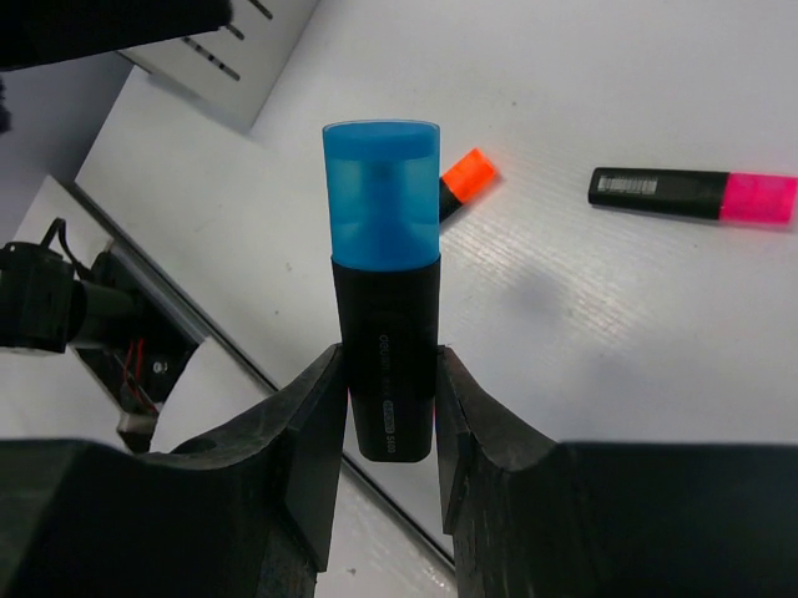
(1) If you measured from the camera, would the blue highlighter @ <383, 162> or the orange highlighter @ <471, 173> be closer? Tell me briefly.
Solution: I'd say the blue highlighter.
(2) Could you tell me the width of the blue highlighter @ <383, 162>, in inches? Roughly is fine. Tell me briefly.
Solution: Just about 1 inch.
